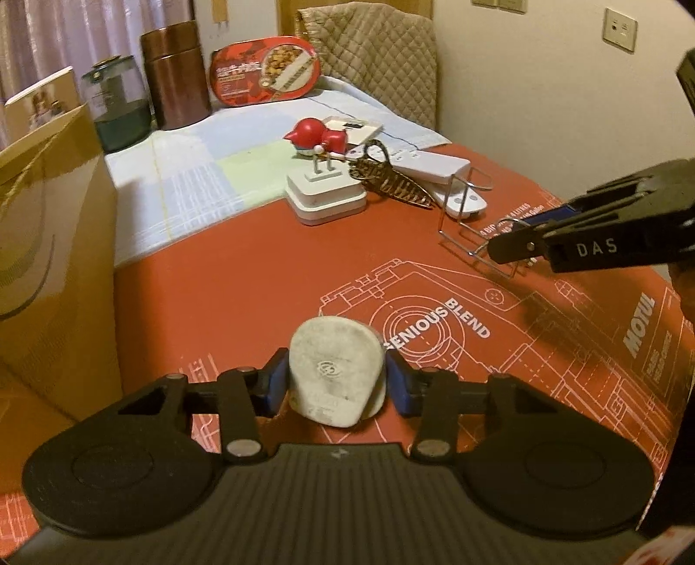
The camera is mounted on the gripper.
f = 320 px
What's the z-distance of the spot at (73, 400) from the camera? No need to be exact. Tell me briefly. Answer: Around 0.10 m.
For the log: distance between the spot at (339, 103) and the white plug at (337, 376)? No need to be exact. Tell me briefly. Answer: Roughly 0.51 m.
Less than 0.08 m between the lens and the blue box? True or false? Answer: I can't spot any blue box.
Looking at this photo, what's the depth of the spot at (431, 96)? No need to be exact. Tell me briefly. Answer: Estimated at 0.81 m.
